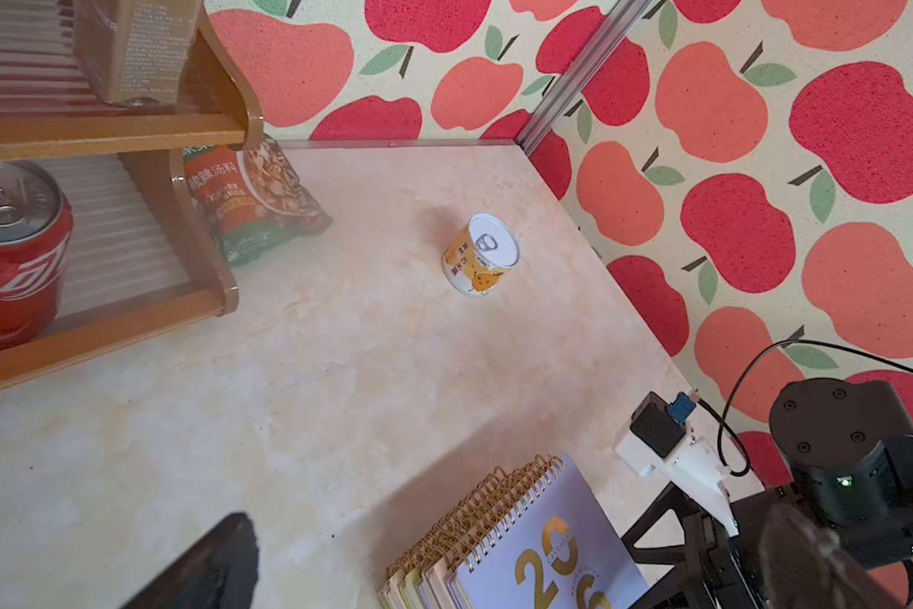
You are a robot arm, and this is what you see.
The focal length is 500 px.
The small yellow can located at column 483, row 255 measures 3.7 inches across.
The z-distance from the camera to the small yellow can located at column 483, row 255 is 22.1 inches.
